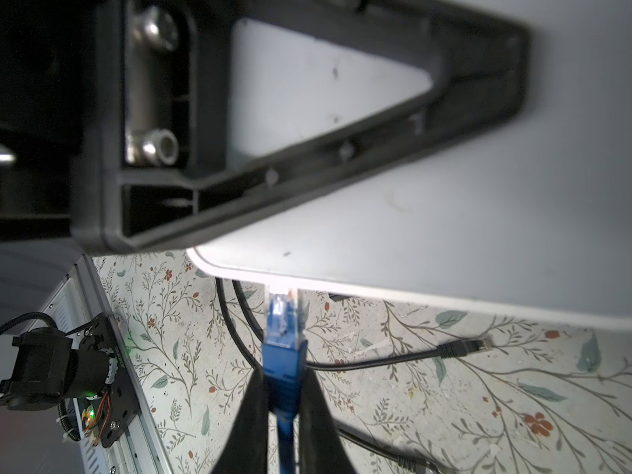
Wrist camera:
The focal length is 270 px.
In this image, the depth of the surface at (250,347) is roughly 13.5 inches.
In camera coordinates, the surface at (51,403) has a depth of 12.5 inches.
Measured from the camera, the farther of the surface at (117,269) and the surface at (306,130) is the surface at (117,269).
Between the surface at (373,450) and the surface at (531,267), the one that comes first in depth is the surface at (531,267).
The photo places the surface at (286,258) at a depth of 2.5 inches.
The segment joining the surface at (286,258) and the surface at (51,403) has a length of 18.5 inches.
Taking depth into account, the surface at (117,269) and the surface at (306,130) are 23.9 inches apart.
